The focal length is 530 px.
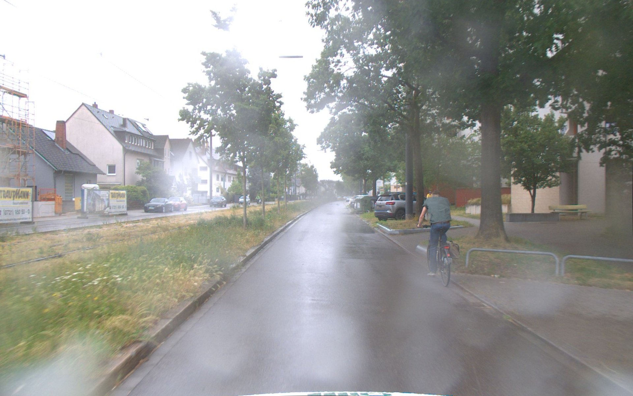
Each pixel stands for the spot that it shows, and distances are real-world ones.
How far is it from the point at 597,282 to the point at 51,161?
48981 mm

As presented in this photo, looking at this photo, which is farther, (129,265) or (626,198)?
(626,198)

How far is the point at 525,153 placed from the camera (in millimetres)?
27811

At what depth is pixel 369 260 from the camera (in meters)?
12.9

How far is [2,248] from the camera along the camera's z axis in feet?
51.5

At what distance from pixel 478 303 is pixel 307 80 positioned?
17.4 m

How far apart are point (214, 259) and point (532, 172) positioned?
76.2 ft

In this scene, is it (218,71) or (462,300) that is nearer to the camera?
(462,300)

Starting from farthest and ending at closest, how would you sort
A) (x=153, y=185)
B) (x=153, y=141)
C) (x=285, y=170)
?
1. (x=153, y=141)
2. (x=153, y=185)
3. (x=285, y=170)

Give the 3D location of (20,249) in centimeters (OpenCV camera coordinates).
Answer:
(-869, 152, 1535)

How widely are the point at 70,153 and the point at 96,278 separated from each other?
2090 inches

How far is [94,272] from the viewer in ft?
22.7

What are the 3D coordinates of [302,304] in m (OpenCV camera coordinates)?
(-0.28, 1.50, 7.68)

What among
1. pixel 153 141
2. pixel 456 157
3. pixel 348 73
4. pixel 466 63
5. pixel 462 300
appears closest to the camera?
pixel 462 300

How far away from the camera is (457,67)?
12911 mm

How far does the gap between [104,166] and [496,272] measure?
2416 inches

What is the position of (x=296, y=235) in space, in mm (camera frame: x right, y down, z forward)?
(-975, 1462, 20334)

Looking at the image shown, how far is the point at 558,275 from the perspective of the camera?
397 inches

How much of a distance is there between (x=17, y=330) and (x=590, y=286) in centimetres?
854

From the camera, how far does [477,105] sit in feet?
48.8

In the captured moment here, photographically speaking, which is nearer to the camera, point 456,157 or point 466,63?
point 466,63

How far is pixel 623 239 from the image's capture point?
52.8ft

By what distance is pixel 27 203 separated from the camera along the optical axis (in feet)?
96.3
